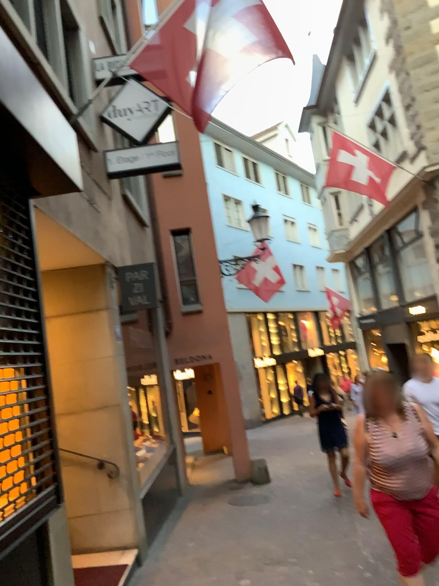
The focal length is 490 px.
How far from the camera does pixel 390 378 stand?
10.3ft

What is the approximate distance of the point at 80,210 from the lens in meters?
4.34

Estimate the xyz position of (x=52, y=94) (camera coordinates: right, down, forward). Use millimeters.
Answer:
(-1015, -1179, 3000)

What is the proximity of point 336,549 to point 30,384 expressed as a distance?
3186 millimetres

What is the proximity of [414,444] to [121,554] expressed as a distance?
2.78m

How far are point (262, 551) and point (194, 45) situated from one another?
4645 millimetres

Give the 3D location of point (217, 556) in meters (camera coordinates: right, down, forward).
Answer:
(-0.01, 2.55, 4.65)

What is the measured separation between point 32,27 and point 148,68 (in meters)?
1.07

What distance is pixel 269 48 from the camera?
3873 mm

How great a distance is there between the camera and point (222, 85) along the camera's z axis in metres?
3.76

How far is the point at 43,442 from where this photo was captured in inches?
109

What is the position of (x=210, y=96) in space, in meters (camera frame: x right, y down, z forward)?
(-0.06, -1.48, 3.82)

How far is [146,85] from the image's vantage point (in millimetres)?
4457

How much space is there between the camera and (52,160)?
2.78 m

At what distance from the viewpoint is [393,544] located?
119 inches

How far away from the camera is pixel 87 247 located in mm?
4484
